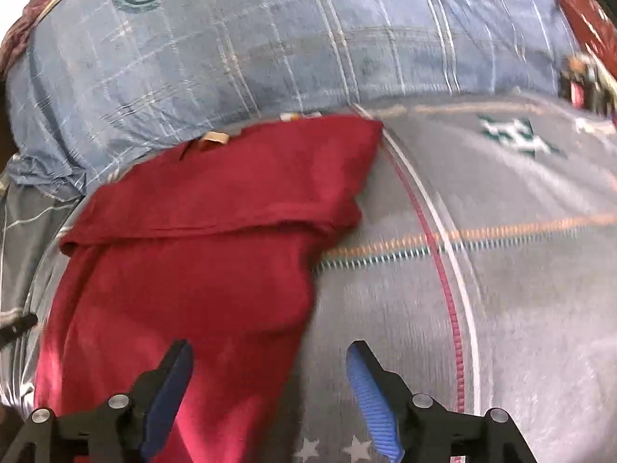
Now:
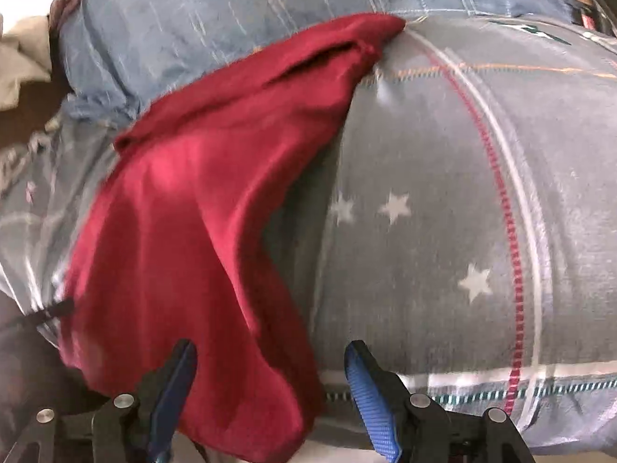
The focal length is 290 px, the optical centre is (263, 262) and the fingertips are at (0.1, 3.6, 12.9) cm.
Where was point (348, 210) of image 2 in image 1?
[313, 447]
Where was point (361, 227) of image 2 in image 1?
[326, 459]
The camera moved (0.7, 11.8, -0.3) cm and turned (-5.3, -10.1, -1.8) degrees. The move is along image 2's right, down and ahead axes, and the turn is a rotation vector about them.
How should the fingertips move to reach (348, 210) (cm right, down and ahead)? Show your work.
Same point in image 1: (313, 447)
Lens distortion: too large to triangulate
Estimated depth: about 14.5 cm
Right of the camera: about 4.4 cm
Down from the camera: about -2.7 cm
Offset = (right, down, depth) - fingertips = (4.4, -2.7, 14.5) - (0.1, 3.6, 12.9) = (4.3, -6.3, 1.6) cm
Would closing now pinch that exact spot? no
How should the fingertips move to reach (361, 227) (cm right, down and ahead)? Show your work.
Same point in image 1: (326, 459)
Lens distortion: too large to triangulate
Estimated depth: about 13.8 cm
Right of the camera: about 4.9 cm
Down from the camera: about -1.8 cm
Offset = (right, down, depth) - fingertips = (4.9, -1.8, 13.8) - (0.1, 3.6, 12.9) = (4.8, -5.4, 0.9) cm
Would closing now pinch that exact spot? no
